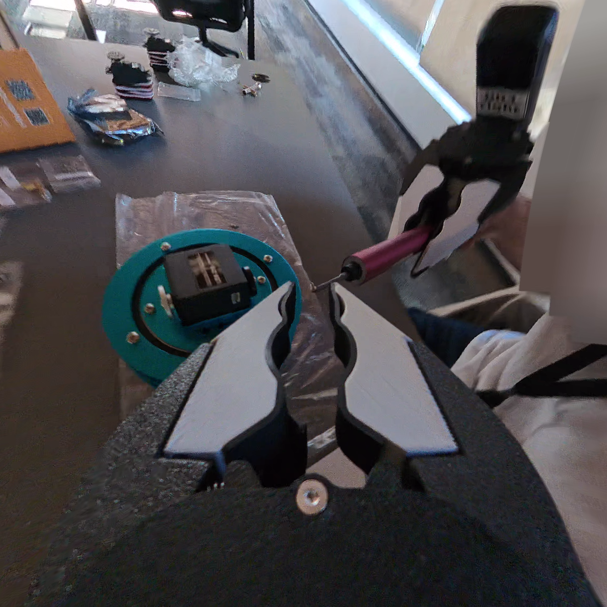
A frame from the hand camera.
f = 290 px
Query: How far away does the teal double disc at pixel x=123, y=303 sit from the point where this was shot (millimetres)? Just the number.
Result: 177
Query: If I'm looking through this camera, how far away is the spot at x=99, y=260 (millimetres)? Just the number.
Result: 279
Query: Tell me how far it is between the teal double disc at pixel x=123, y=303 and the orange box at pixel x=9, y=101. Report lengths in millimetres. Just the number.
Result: 304
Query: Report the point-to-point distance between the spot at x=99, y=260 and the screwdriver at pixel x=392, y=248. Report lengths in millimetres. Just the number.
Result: 265
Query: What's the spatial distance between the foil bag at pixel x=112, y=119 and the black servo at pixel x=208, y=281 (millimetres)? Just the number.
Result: 350
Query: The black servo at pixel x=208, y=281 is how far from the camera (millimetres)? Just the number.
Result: 165
